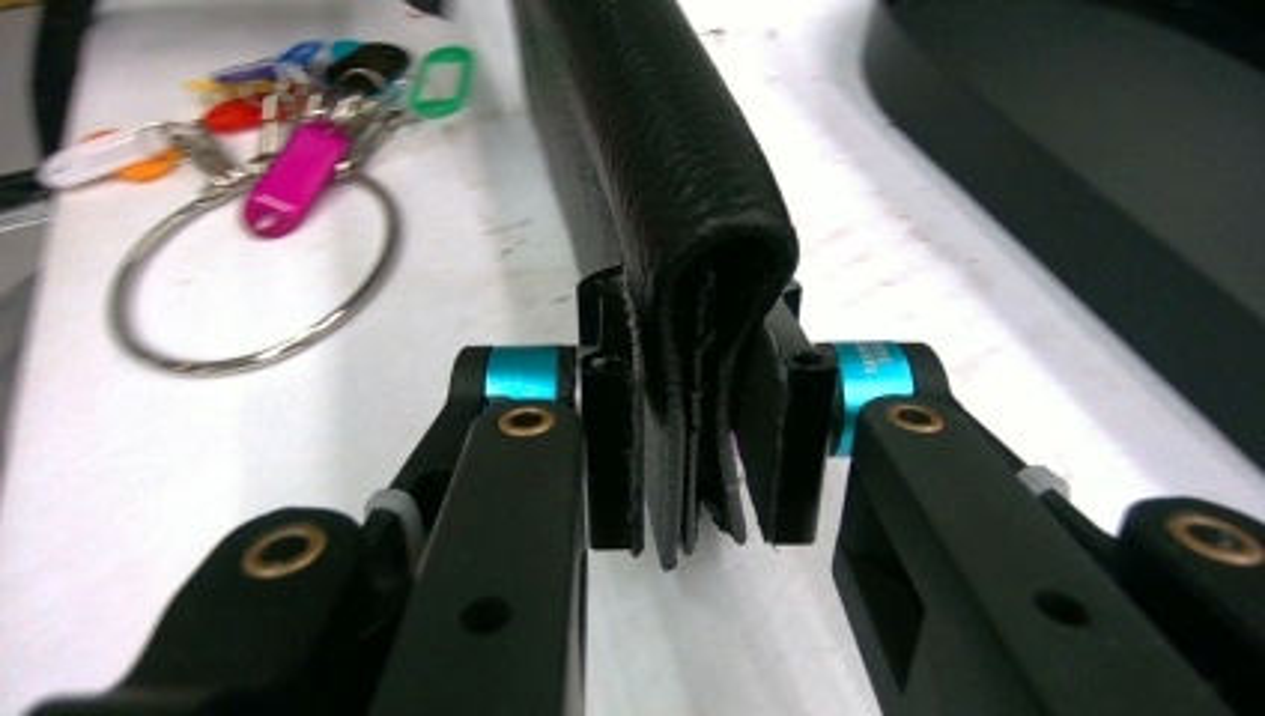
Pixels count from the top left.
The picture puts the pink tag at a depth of 8.4 inches.
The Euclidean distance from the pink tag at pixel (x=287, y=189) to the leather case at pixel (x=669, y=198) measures 7.0 inches.
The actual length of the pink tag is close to 1.8 inches.
